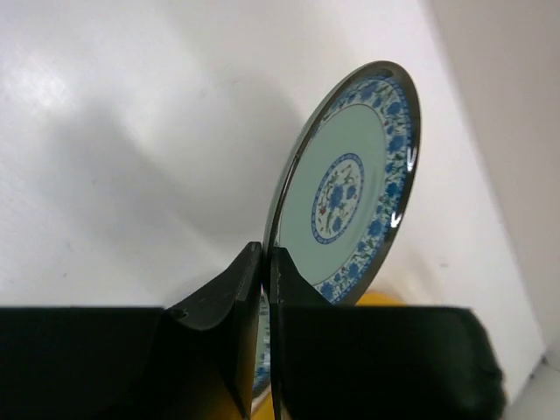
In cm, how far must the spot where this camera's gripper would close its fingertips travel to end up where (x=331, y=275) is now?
8.2

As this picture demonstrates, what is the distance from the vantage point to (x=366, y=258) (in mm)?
237

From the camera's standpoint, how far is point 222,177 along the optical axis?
0.324m

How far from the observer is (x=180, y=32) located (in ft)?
0.917

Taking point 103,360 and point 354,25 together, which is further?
point 354,25

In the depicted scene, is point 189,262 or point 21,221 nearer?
point 21,221

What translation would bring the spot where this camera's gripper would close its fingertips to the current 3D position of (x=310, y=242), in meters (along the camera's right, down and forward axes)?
(0.023, 0.000, 0.041)

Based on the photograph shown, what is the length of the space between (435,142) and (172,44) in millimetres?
349

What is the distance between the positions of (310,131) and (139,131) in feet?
0.631

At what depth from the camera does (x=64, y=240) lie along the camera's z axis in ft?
0.885

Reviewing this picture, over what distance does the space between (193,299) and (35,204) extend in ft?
0.775

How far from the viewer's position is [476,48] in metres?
0.397

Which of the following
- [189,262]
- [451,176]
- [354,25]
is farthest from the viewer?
[451,176]

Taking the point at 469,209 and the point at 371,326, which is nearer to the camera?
the point at 371,326

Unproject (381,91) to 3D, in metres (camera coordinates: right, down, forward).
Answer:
(0.053, -0.064, 0.180)

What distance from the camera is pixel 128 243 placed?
0.294 m

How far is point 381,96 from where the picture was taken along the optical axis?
0.602 ft

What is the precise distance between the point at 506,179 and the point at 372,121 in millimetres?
432

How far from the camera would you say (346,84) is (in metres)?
0.151

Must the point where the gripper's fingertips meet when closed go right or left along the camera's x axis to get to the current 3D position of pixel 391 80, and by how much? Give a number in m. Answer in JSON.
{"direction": "right", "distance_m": 0.064}

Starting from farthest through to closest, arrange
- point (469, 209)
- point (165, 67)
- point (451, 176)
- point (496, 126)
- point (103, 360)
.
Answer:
1. point (469, 209)
2. point (451, 176)
3. point (496, 126)
4. point (165, 67)
5. point (103, 360)

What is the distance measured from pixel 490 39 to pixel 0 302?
532 mm

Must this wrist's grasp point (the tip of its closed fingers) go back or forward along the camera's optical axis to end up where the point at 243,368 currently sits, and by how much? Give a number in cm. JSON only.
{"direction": "back", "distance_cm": 6.7}

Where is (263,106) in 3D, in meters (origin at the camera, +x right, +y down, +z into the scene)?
(-0.016, -0.102, 0.329)

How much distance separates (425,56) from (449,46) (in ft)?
0.109

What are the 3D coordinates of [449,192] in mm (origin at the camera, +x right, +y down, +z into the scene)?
(246, -31, 496)

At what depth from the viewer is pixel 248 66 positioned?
1.027 ft
